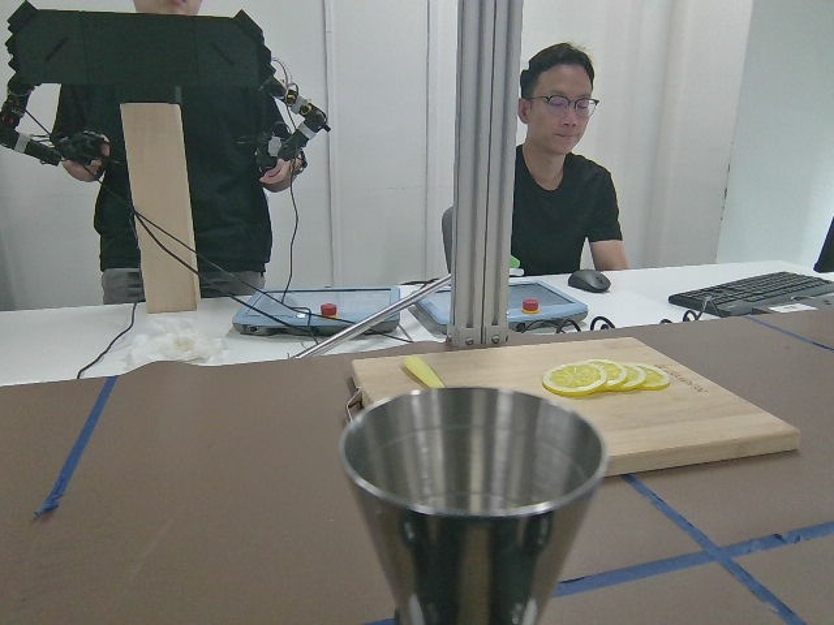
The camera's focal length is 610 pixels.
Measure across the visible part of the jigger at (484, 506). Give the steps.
Real size: about 3.8 cm
Edge pixels: (360, 506), (587, 506)
Apparent size = 587 - 360 = 227 px
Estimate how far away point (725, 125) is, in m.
2.242
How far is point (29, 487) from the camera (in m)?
0.432
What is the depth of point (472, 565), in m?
0.094
